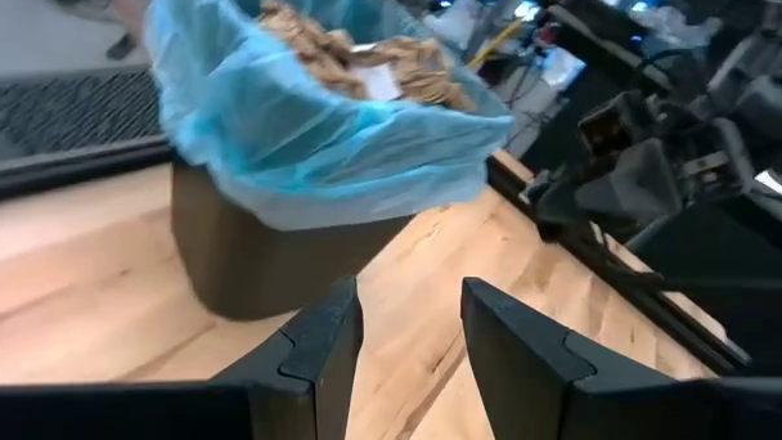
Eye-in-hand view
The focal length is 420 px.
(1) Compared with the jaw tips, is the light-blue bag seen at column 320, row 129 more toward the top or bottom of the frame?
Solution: top
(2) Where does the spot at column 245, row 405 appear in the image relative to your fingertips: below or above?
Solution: below
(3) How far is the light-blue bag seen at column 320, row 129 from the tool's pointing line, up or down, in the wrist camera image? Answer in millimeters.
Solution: up: 29
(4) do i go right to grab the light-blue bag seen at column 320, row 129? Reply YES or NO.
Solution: NO
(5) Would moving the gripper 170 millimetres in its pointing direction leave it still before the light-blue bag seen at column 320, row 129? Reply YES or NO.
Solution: NO
